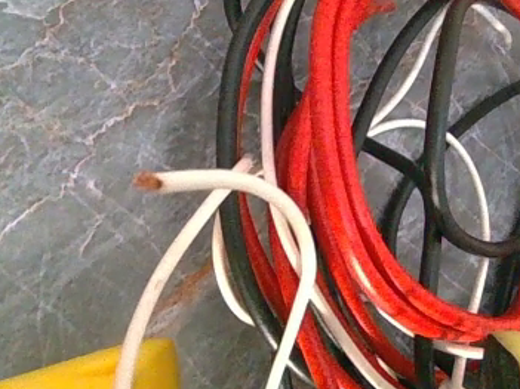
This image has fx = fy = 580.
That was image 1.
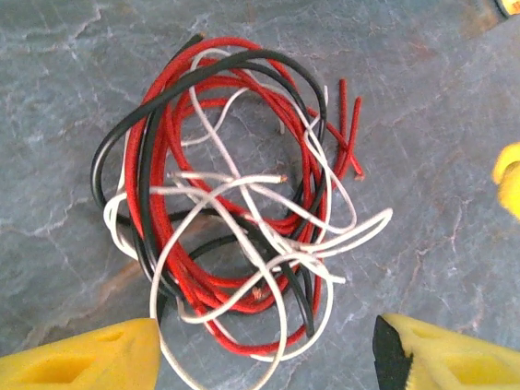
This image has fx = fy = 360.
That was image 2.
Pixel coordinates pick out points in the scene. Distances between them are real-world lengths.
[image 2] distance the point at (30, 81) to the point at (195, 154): 65 millimeters
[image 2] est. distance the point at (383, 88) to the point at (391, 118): 21 millimeters
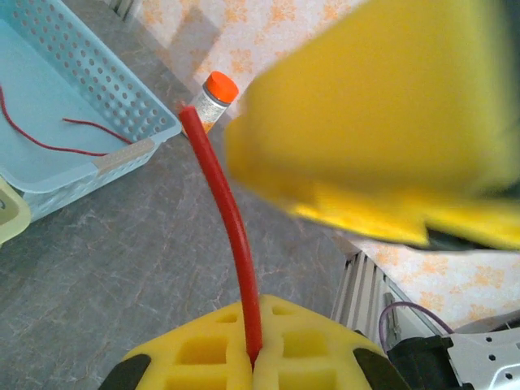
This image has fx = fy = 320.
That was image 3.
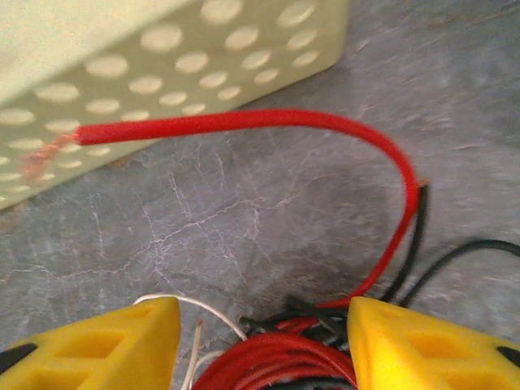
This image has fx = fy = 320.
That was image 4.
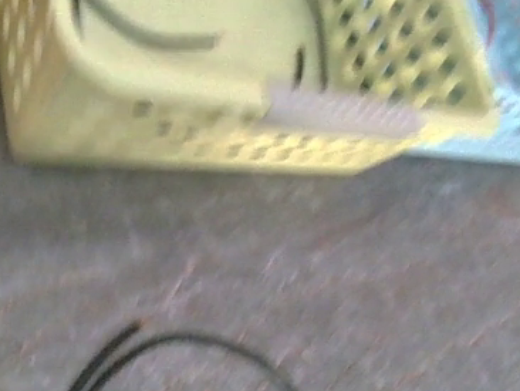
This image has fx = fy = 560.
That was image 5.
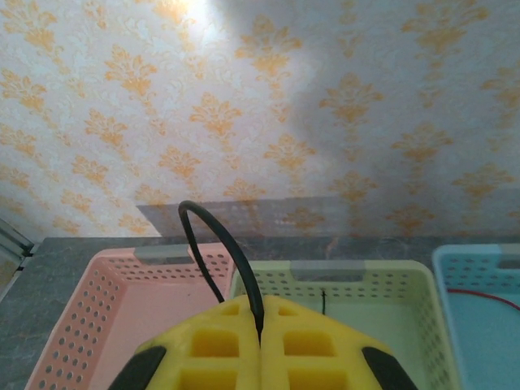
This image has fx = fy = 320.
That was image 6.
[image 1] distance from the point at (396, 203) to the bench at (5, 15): 85 millimeters
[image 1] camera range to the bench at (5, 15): 108 millimeters
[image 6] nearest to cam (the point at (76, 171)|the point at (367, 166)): the point at (367, 166)
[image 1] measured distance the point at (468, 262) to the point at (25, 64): 100 millimeters
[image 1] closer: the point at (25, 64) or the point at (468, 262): the point at (25, 64)
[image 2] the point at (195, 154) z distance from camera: 159 millimeters
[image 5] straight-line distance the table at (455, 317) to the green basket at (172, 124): 223 millimeters
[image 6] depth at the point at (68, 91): 348 millimeters
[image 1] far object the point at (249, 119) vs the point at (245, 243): the point at (249, 119)
